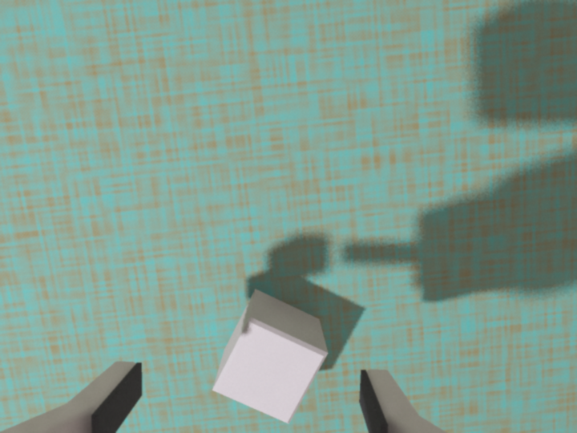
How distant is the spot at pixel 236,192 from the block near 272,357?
2.6 inches

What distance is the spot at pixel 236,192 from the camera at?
5.8 inches

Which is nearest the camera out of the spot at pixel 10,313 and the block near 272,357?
The block near 272,357

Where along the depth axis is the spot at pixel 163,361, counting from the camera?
6.2 inches

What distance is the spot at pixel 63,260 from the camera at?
5.9 inches

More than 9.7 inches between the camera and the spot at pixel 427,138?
No

